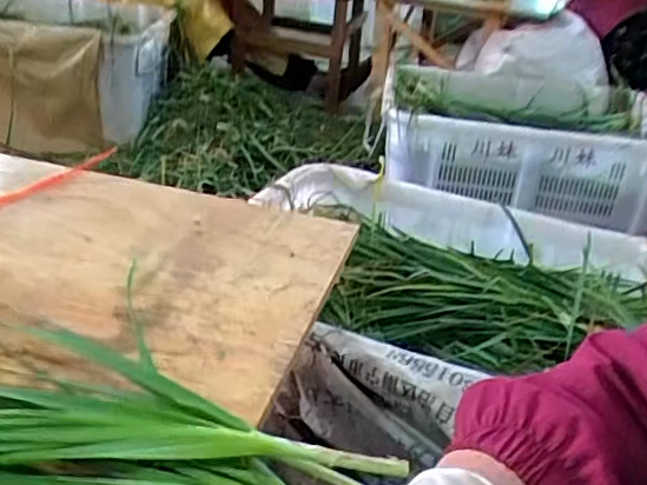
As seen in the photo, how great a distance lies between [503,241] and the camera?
1026mm

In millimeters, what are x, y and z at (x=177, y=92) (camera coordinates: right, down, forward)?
(-385, -396, 1808)

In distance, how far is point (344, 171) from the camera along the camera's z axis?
1099 millimetres

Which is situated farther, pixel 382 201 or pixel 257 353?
pixel 382 201

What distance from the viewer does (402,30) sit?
2.11 m

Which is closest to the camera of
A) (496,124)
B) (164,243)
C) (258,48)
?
(164,243)

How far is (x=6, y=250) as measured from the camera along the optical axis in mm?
542

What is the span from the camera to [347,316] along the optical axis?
0.94 meters

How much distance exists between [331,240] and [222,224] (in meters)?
0.10

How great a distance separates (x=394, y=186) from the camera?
109.8 cm

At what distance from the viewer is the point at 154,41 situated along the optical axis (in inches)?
65.16

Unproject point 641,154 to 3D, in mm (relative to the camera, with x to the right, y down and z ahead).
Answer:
(626, -173, 1321)

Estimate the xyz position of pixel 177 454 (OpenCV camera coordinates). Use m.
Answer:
(-0.073, 0.107, 0.344)

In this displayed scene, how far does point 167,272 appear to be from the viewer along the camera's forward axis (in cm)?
53.8

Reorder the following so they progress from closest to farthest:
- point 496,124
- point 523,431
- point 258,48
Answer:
point 523,431 < point 496,124 < point 258,48

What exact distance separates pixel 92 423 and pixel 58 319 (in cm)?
13.8

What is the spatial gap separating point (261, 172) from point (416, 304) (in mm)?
890

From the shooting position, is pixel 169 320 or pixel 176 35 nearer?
pixel 169 320

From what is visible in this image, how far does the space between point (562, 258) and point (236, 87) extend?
1121 mm

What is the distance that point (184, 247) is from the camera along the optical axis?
57.8 centimetres

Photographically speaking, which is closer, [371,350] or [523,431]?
[523,431]

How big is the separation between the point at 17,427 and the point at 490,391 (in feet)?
0.77
